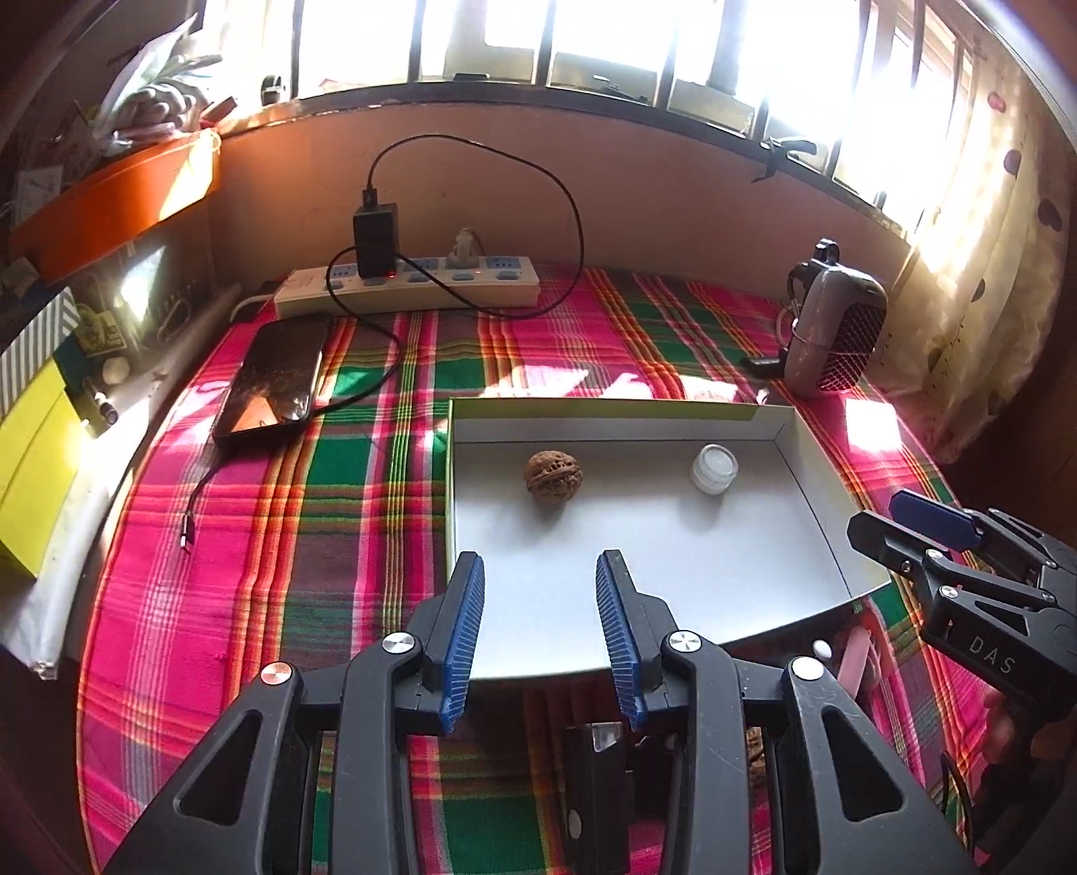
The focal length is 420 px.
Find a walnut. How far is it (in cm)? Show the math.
Pixel: (551, 472)
Opposite edges: (525, 476), (582, 476)
Size in pixels = 582 - 525 = 57 px
True size ≈ 3.0 cm
Depth = focal length × true size / size in pixels = 420 × 3.0 / 57 = 22.1 cm
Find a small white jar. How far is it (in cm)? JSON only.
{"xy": [715, 466], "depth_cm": 23.2}
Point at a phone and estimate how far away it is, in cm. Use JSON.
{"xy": [270, 393], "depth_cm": 24.1}
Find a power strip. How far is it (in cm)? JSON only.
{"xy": [503, 281], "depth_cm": 35.4}
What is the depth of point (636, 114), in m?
0.331
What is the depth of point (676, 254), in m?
0.469
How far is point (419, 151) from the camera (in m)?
0.343
